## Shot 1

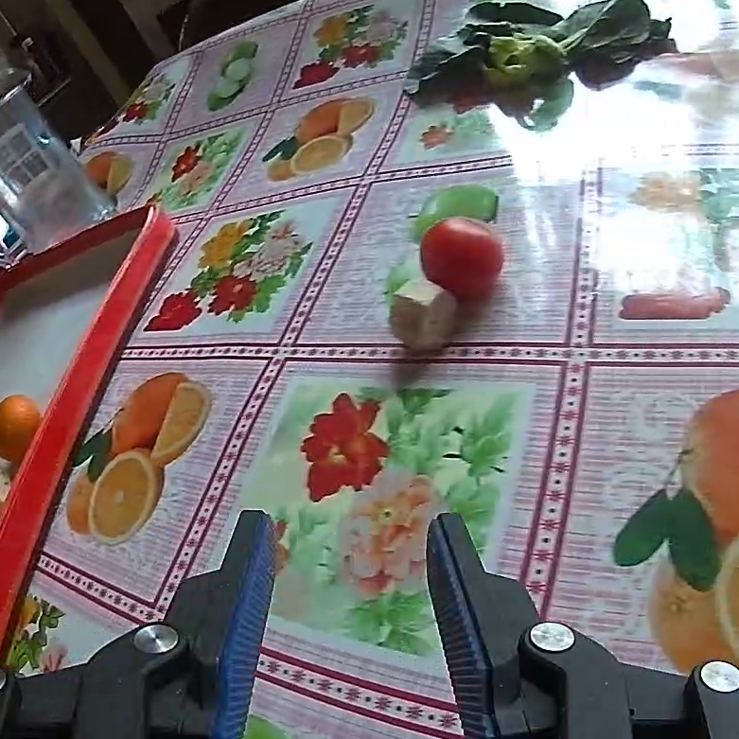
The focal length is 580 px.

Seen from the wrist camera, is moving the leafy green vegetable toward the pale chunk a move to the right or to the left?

left

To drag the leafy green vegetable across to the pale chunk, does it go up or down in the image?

down

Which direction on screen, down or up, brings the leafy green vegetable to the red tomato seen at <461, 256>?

down

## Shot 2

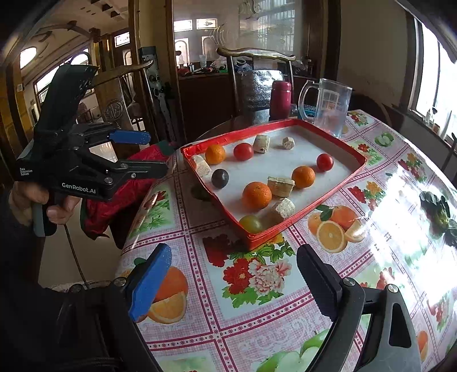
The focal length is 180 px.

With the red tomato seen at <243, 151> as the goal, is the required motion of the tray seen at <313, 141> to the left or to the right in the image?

left

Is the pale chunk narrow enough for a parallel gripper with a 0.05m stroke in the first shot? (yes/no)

yes

